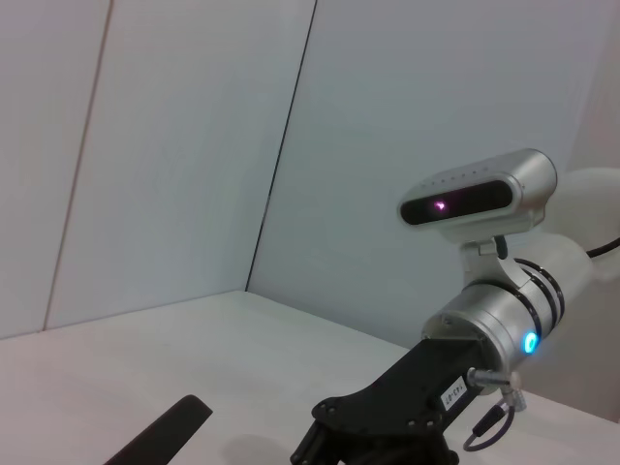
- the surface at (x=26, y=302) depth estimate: 20.0 inches
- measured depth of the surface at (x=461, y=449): 21.1 inches
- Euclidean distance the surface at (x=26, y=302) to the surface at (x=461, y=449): 15.8 inches
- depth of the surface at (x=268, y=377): 22.8 inches
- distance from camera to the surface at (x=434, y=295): 33.6 inches
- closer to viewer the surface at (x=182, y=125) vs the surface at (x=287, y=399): the surface at (x=287, y=399)
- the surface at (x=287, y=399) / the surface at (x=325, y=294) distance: 14.2 inches
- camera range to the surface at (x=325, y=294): 35.0 inches
